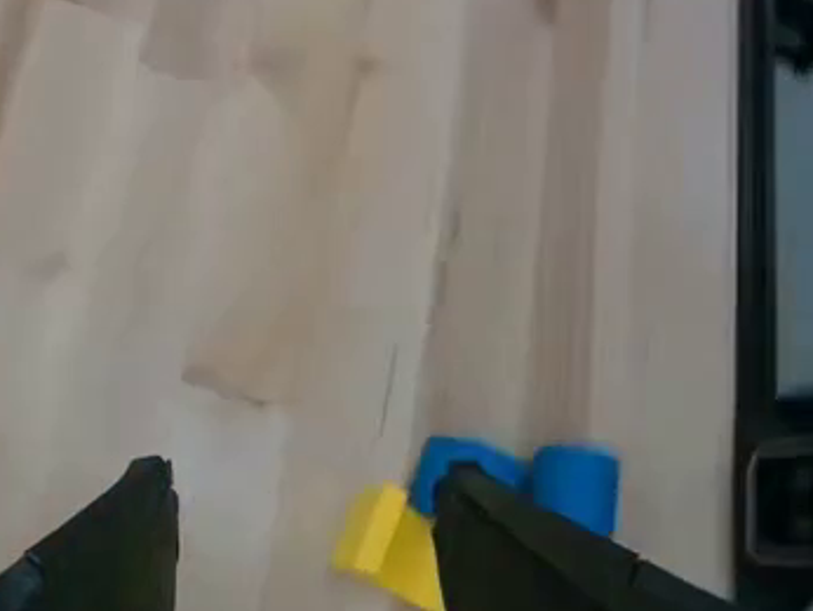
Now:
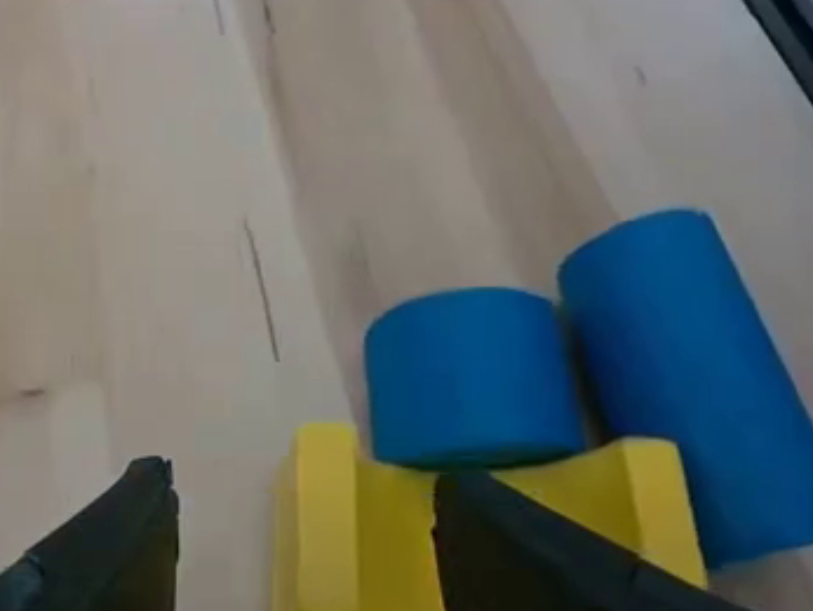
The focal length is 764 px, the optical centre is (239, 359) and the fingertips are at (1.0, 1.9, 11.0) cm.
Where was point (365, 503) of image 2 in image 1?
[394, 528]
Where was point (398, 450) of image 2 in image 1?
[418, 510]
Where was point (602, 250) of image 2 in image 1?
[558, 459]
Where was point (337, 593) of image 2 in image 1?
[371, 559]
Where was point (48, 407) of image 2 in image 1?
[265, 417]
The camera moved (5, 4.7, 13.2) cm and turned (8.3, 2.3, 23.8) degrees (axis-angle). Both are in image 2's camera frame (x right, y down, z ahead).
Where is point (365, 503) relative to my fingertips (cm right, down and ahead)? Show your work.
Same point in image 1: (394, 528)
Lens distortion: small
With the camera's turn undone = (394, 528) rotated by (-8.3, -2.3, -23.8) degrees = (448, 569)
Parallax in x = 448 - 365 = 83 px
Pixels from centre = 448 - 239 = 209 px
Depth = (focal length · move right - pixels from centre · move ahead) / parallax = (764 · 5 - 209 · 13.2) / 83 = (3820 - 2758.8) / 83 = 1061.2 / 83 = 12.8 cm
Right of the camera = (x - centre x) · depth / focal length = (365 - 239) · 12.8 / 764 = 2.1 cm
Down from the camera = (y - centre y) · depth / focal length = (503 - 359) · 12.8 / 764 = 2.4 cm
From the fingertips = (right, down, depth) - fingertips = (2.1, 2.4, 12.8) - (1.0, 1.9, 11.0) = (1.1, 0.5, 1.8) cm
Would closing now pinch that exact spot? no
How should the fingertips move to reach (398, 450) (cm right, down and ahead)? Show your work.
Same point in image 1: (418, 510)
Lens distortion: small
With the camera's turn undone = (418, 510) rotated by (-8.3, -2.3, -23.8) degrees = (461, 541)
Parallax in y = 541 - 450 = 91 px
Pixels from centre = 541 - 359 = 182 px
Depth = (focal length · move down - pixels from centre · move ahead) / parallax = (764 · 4.7 - 182 · 13.2) / 91 = (3590.8 - 2402.4) / 91 = 1188.4 / 91 = 13.1 cm
Right of the camera = (x - centre x) · depth / focal length = (398 - 239) · 13.1 / 764 = 2.7 cm
Down from the camera = (y - centre y) · depth / focal length = (450 - 359) · 13.1 / 764 = 1.6 cm
From the fingertips = (right, down, depth) - fingertips = (2.7, 1.6, 13.1) - (1.0, 1.9, 11.0) = (1.7, -0.3, 2.1) cm
Would closing now pinch that exact spot? no
